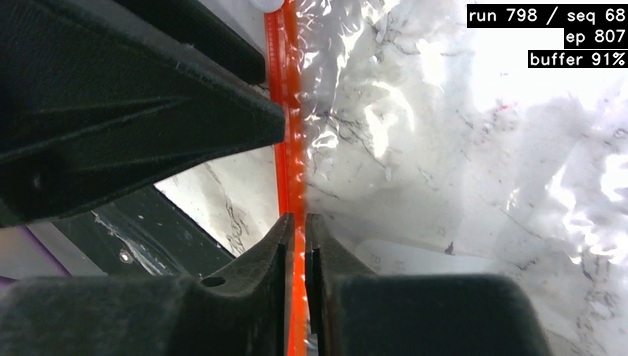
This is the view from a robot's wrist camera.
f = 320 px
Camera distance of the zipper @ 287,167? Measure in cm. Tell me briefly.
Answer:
Depth: 15.0 centimetres.
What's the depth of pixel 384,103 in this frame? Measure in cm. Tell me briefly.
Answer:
About 12.3 centimetres.
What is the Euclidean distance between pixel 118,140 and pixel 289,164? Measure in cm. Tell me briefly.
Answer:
Straight line: 7.3 centimetres.
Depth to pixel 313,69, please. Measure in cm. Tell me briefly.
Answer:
It's 13.1 centimetres away.
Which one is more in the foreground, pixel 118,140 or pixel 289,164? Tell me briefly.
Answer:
Pixel 118,140 is closer.
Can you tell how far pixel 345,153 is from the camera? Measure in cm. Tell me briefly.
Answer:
Pixel 345,153 sits about 13.8 centimetres away.
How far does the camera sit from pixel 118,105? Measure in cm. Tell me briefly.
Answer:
About 8.4 centimetres.
